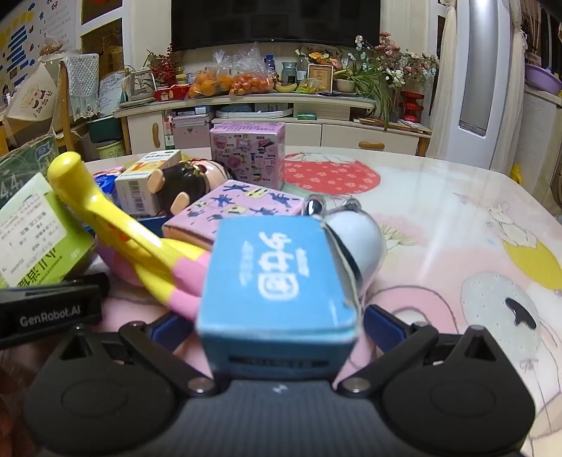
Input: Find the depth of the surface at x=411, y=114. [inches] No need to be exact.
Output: about 47 inches
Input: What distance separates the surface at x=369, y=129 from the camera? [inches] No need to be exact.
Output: about 44 inches
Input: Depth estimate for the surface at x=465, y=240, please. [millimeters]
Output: about 208 millimeters
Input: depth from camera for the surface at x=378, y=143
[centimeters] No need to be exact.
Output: about 115 centimeters
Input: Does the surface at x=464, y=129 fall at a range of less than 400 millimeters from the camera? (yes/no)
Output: no
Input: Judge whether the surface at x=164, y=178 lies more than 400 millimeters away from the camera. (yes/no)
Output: no
